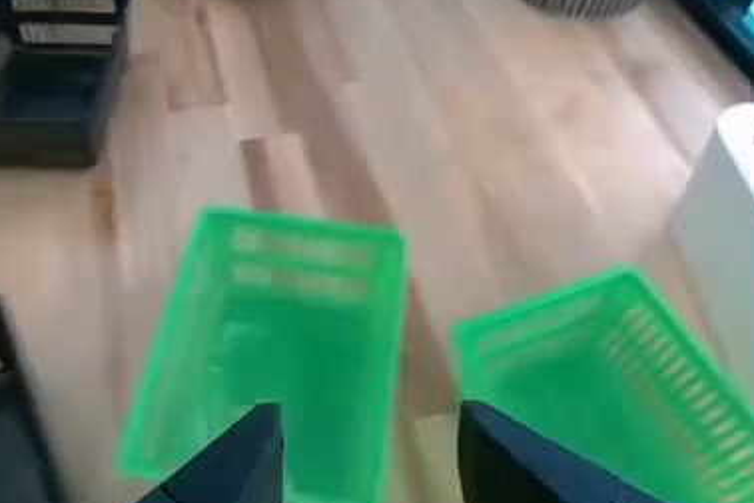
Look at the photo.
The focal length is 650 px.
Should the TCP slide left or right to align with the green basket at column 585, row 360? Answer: right
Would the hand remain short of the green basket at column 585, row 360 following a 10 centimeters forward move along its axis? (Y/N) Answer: Y
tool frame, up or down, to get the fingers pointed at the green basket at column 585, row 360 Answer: down
